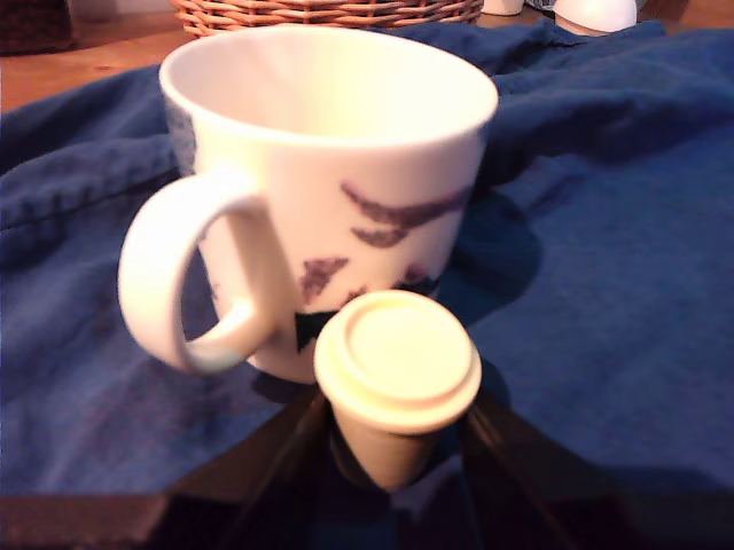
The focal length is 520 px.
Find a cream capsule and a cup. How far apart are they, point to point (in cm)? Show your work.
Cream capsule: pixel (397, 363), depth ≈ 10.3 cm
Cup: pixel (334, 183), depth ≈ 10.4 cm
Gap across the image ≈ 3.8 cm
Depth gap = 10.4 - 10.3 = 0.1 cm
Distance = sqrt(gap across the image^2 + depth gap^2) = sqrt(3.8^2 + 0.1^2) = 3.8 cm
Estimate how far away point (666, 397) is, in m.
0.15
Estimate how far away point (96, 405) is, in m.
0.13
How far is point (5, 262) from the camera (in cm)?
15.7
